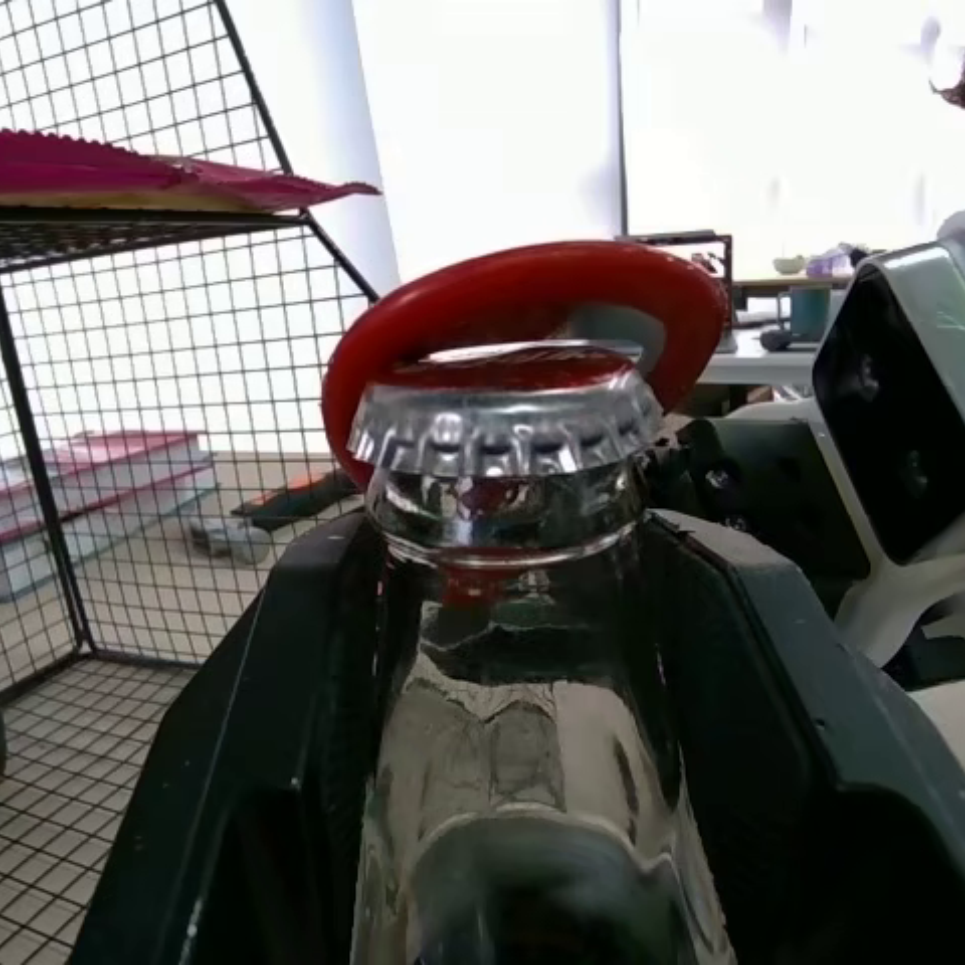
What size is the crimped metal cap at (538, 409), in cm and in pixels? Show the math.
Real size ≈ 3.2 cm
Edges: (355, 424), (655, 400)
Size in pixels = √((655 - 355)² + (424 - 400)²) = 301 px
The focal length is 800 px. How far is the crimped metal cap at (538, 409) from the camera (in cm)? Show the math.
Distance = focal length · real size / size in pixels = 800 · 3.2 / 301 = 8.5 cm
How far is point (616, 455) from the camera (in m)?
0.08
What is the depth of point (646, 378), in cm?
8.9
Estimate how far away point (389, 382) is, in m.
0.08
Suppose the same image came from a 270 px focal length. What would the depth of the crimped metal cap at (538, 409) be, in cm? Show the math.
Distance = focal length · real size / size in pixels = 270 · 3.2 / 301 = 2.9 cm
